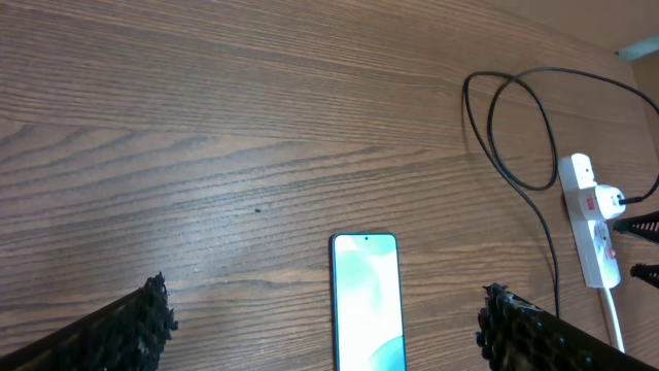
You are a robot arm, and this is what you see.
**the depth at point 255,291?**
~11 inches

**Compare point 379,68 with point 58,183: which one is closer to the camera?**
point 58,183

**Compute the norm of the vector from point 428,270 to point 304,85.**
~9 inches

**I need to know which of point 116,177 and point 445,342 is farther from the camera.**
point 445,342

